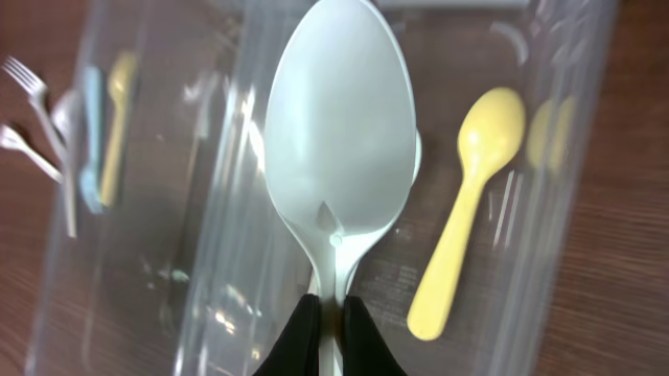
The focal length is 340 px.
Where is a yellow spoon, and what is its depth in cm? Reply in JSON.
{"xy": [493, 126], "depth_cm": 19.6}
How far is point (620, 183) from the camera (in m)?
0.182
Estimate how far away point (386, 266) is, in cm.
22.9
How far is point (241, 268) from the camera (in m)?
0.275
